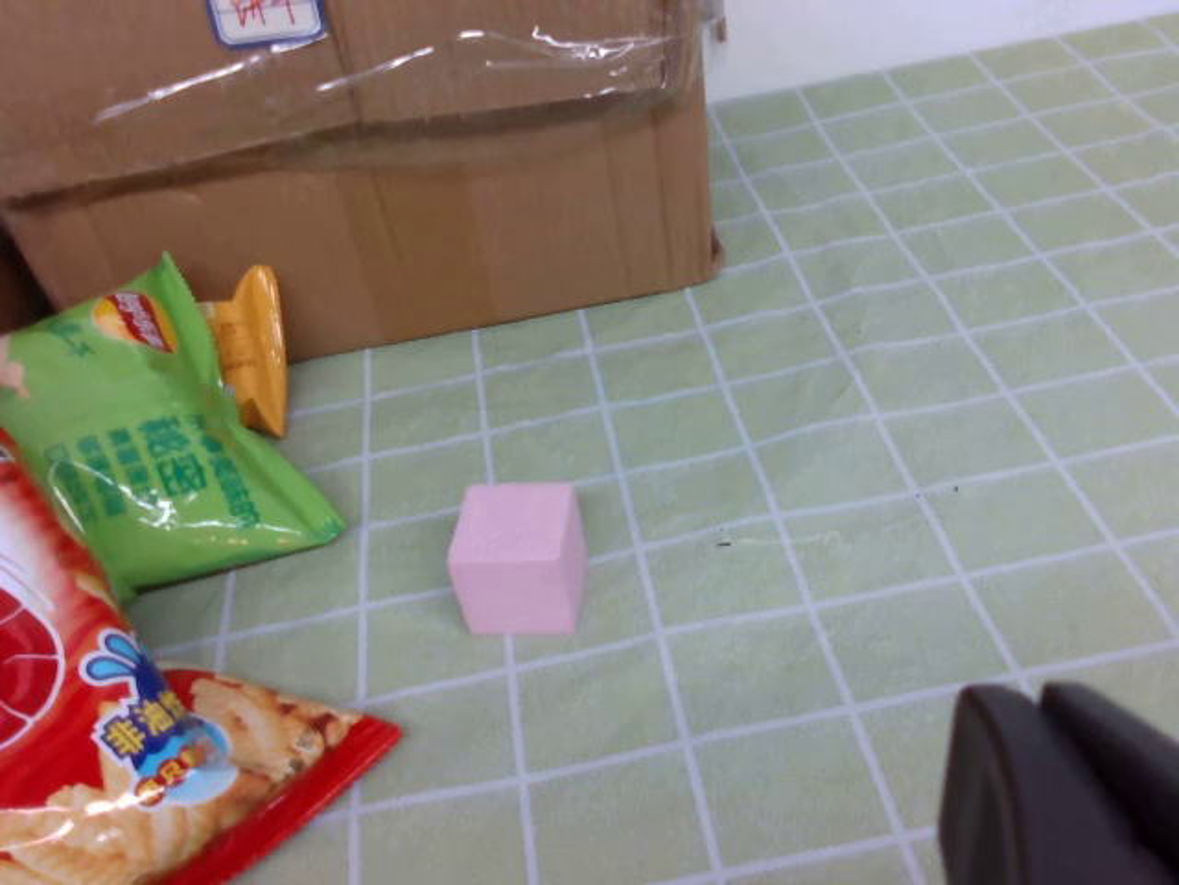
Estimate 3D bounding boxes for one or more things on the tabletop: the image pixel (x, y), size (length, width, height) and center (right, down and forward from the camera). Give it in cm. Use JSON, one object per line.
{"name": "pink cube", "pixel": [516, 557], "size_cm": [3.9, 3.5, 3.6], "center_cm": [-2.2, 4.1, 37.0]}

